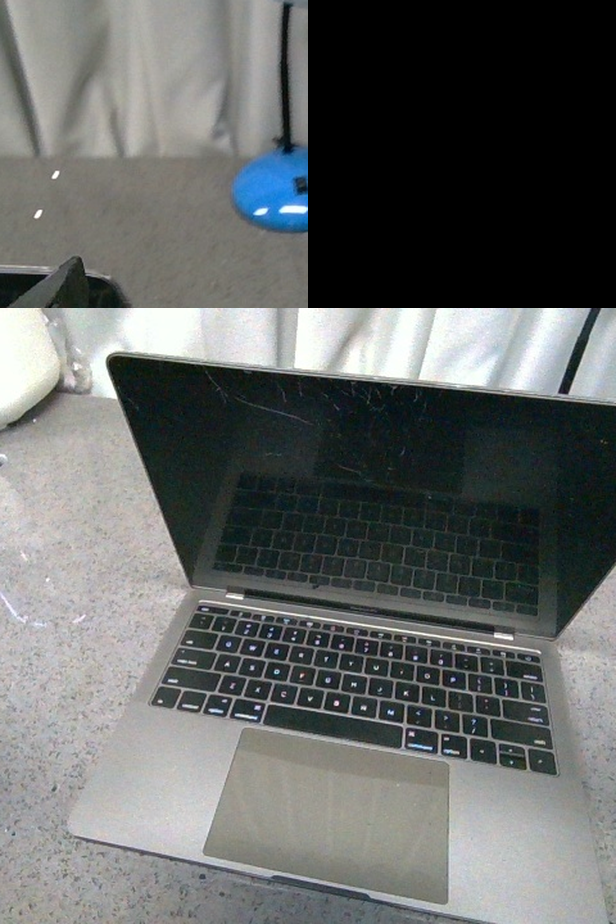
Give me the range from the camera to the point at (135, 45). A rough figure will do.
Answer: ~649 millimetres
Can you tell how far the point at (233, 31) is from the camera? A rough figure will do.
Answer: ~594 millimetres
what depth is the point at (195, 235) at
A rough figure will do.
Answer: ~586 millimetres
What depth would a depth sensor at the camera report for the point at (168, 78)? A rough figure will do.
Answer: ~625 millimetres
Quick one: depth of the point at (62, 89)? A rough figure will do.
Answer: ~685 millimetres
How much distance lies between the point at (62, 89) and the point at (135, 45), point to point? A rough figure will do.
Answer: ~108 millimetres
